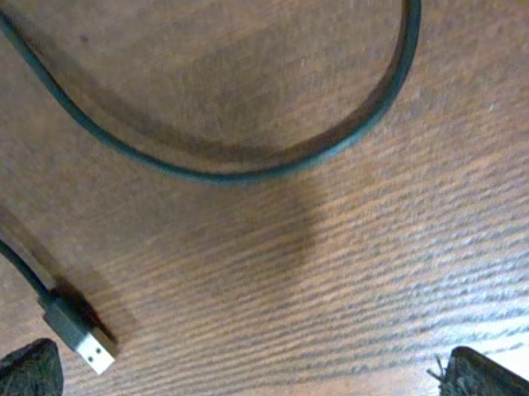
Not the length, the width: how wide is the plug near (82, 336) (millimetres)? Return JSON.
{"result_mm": 11}
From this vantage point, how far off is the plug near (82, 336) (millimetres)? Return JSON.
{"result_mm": 152}
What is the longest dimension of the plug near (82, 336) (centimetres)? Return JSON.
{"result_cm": 3.1}
